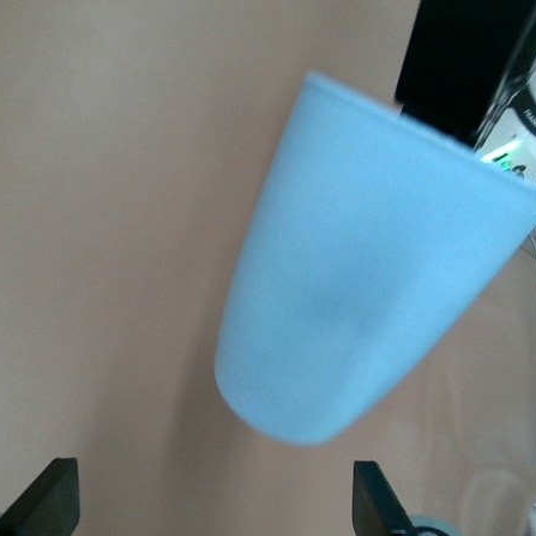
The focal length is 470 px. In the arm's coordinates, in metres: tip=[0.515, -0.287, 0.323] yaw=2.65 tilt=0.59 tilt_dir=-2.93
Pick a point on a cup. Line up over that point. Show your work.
Cup: at (369, 265)
Going straight down, the gripper lands at: (86, 444)
Error right in the image ≈ 0.063 m
Error up in the image ≈ 0.079 m
Image right, in the arm's axes = (cos(yaw), sin(yaw)) = (cos(2.65), sin(2.65)) = (-0.882, 0.472)
Image up, in the arm's axes = (-sin(yaw), cos(yaw)) = (-0.472, -0.882)
Move = error right × image right + error up × image up = 0.063 × (-0.882, 0.472) + 0.079 × (-0.472, -0.882) = (-0.093, -0.040) m
Target = tip + move = (0.515, -0.287) + (-0.093, -0.040) = (0.422, -0.327) m
Distance to move = √((-0.093)² + (-0.040)²) = 0.101 m
Lined up before the move (within 0.02 m)? 0.101 ≥ 0.02, so no
